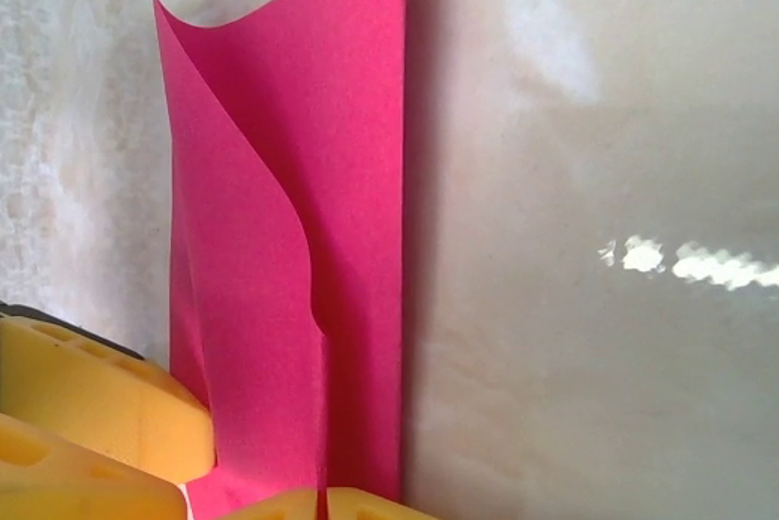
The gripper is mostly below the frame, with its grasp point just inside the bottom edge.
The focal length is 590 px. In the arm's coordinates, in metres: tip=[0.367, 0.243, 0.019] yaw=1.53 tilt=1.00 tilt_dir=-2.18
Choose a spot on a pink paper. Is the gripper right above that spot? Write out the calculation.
Pink paper: pixel (285, 98)
Where the gripper would land: (325, 515)
Error right in the picture ≈ -0.011 m
Error up in the picture ≈ 0.070 m
Picture right, in the arm's axes = (cos(yaw), sin(yaw)) = (cos(1.53), sin(1.53)) = (0.041, 0.999)
Picture up, in the arm's axes = (-sin(yaw), cos(yaw)) = (-0.999, 0.041)
Move = error right × picture right + error up × picture up = -0.011 × (0.041, 0.999) + 0.070 × (-0.999, 0.041) = (-0.070, -0.008) m
New position = tip + move = (0.367, 0.243) + (-0.070, -0.008) = (0.297, 0.235) m
Distance to move = √((-0.070)² + (-0.008)²) = 0.070 m
Lined up (within 0.02 m)? 0.070 ≥ 0.02, so no
